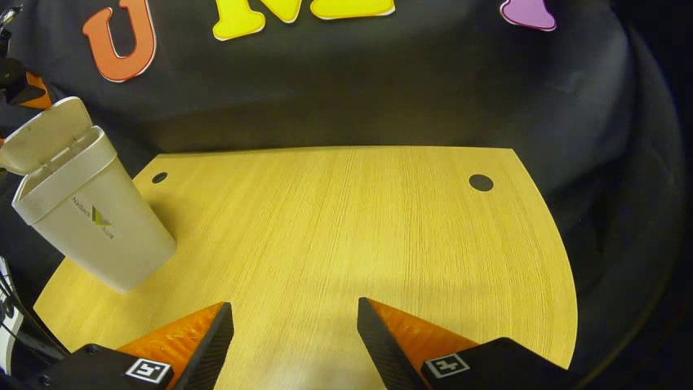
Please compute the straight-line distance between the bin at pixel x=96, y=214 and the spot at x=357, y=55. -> roughly 53.3 cm
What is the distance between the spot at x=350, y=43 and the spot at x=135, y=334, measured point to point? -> roughly 68.4 cm
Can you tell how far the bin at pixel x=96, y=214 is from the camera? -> roughly 25.4 cm
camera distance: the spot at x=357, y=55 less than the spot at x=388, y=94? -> yes
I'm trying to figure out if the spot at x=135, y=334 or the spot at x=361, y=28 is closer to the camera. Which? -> the spot at x=135, y=334
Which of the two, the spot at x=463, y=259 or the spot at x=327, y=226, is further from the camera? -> the spot at x=327, y=226
